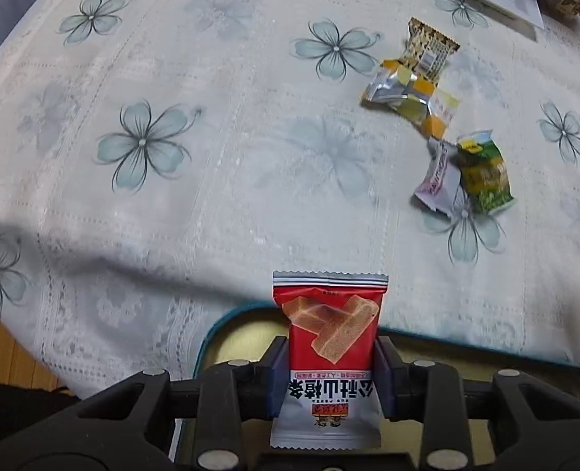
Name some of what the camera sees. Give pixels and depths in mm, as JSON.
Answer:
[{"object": "green-yellow packet", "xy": [484, 174], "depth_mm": 263}, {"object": "teal-rimmed tray", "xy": [222, 333], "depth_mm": 212}, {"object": "red packet", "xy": [331, 354], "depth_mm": 141}, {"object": "yellow-and-silver packet", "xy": [409, 96], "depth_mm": 281}, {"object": "worktop", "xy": [237, 166], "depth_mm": 271}, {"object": "brown patterned bar", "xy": [430, 47], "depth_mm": 298}]

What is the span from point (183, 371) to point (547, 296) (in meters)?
0.288

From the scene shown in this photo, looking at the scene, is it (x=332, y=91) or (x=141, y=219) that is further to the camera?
(x=332, y=91)

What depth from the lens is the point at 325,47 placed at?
31.4 cm

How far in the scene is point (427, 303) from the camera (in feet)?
0.827

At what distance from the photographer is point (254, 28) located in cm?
31.4

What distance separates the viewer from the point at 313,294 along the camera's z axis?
0.146 meters

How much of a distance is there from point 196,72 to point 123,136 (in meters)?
0.079

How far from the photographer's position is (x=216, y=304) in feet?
0.838

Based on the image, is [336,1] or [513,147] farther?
[336,1]

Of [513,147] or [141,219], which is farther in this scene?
[513,147]

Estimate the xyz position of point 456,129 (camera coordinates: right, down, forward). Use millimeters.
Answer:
(138, -91, 299)

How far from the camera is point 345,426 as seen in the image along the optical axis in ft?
0.437

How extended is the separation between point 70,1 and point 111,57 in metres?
0.129

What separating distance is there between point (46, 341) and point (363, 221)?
26.6cm

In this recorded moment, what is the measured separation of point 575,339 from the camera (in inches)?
9.98

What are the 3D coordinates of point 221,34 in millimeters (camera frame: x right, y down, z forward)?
(-65, -178, 309)

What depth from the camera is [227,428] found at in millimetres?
71
